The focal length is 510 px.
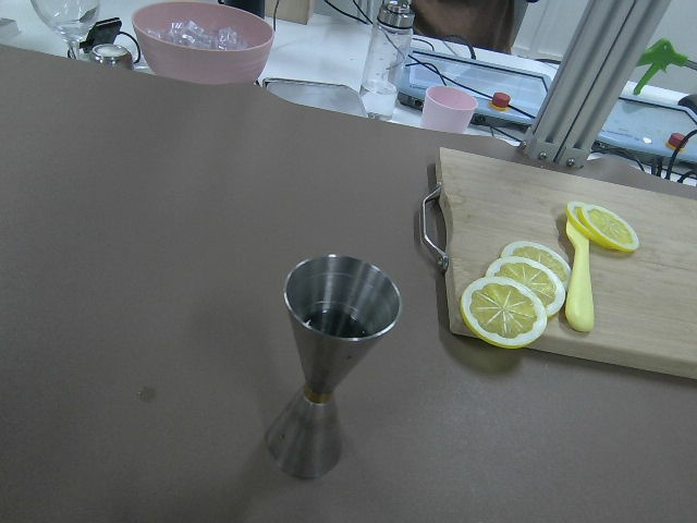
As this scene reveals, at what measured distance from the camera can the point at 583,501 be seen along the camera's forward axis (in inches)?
11.02

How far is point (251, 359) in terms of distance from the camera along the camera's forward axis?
1.024ft

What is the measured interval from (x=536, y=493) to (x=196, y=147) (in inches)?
15.41

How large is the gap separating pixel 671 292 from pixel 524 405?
185mm

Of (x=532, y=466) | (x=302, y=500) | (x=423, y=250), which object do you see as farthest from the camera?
(x=423, y=250)

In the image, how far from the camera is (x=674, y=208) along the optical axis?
20.20 inches

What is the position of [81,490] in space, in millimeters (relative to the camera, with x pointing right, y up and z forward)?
(-127, -108, 240)

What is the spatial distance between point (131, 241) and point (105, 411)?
0.14m

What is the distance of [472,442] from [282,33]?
0.96 m

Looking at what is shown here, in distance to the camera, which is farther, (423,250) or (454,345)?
(423,250)

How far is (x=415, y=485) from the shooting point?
0.889 ft

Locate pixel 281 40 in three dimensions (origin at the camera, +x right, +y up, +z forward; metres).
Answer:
(-0.134, 0.441, 0.999)

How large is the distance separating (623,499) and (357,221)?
10.59 inches

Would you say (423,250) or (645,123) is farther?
(645,123)

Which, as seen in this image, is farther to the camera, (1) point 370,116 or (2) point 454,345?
(1) point 370,116

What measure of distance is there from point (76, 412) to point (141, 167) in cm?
23.6

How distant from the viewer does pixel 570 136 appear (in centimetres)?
54.3

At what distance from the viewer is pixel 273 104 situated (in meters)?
0.56

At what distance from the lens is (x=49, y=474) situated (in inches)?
9.54

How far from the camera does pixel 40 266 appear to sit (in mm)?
337

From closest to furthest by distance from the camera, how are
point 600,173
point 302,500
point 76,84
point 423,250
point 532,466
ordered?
point 302,500, point 532,466, point 423,250, point 76,84, point 600,173

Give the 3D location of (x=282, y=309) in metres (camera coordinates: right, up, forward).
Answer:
(-0.045, -0.031, 0.345)

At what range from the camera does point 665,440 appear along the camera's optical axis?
320mm
